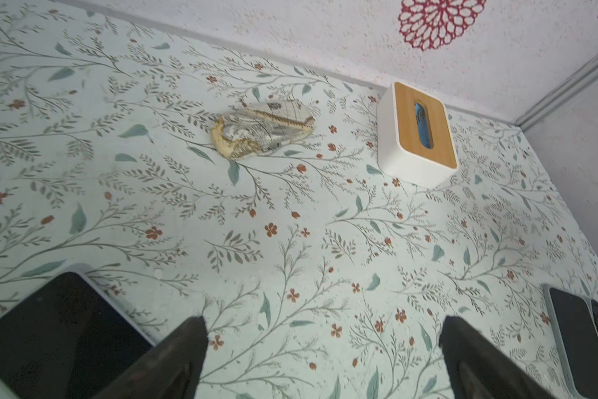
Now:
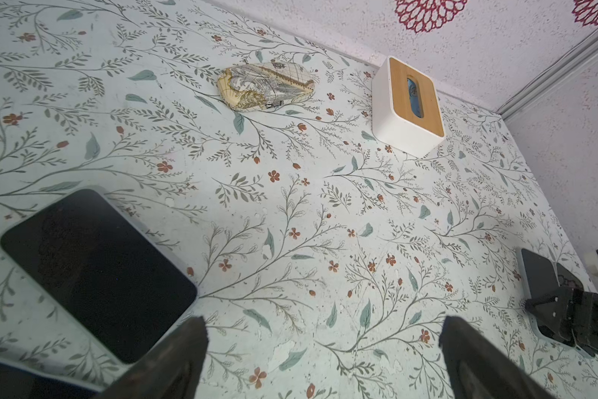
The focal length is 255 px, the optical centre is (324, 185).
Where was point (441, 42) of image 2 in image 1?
[450, 57]
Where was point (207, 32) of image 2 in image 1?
[202, 73]
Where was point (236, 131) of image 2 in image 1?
[230, 182]
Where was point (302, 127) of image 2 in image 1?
[301, 168]
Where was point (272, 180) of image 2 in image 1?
[269, 234]
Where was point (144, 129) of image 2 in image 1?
[133, 191]
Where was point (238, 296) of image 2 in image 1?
[230, 378]
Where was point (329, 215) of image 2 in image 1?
[331, 269]
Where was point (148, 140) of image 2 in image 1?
[137, 204]
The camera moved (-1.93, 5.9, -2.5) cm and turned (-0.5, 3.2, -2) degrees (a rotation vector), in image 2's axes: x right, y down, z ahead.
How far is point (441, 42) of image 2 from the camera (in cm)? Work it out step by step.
In image 1: (450, 57)
Lens distortion: small, but non-square pixels can throw off triangulation
Depth by eye ~ 62.4 cm
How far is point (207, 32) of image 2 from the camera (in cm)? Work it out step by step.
In image 1: (202, 73)
Lens distortion: small, but non-square pixels can throw off triangulation
Depth by eye ~ 42.1 cm
